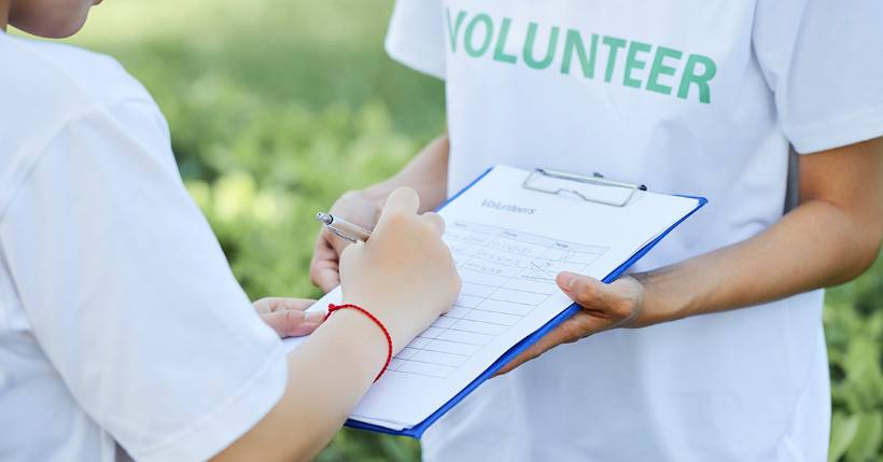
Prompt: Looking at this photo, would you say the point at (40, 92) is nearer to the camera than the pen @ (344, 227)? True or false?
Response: True

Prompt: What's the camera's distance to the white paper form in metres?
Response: About 1.33 m

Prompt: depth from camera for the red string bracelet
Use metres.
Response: About 1.21 m

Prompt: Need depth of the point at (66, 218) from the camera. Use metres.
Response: About 1.04 m

